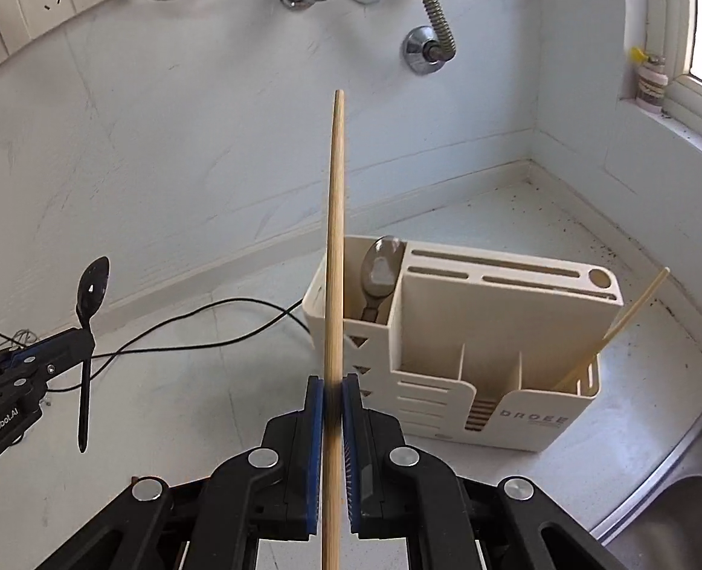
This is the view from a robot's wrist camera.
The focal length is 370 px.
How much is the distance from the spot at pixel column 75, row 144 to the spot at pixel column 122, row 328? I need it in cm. Roughly 27.8 cm in a straight line.
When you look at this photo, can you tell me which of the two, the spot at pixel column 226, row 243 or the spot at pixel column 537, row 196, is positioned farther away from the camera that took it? The spot at pixel column 537, row 196 lies farther out.
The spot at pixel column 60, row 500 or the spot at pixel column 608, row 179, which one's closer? Closer: the spot at pixel column 60, row 500
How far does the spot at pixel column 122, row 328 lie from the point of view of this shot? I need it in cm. Approximately 46.8 cm.
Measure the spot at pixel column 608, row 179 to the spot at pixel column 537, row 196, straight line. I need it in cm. Close to 14.5 cm.
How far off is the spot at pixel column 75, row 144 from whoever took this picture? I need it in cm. I'd estimate 30.2 cm.
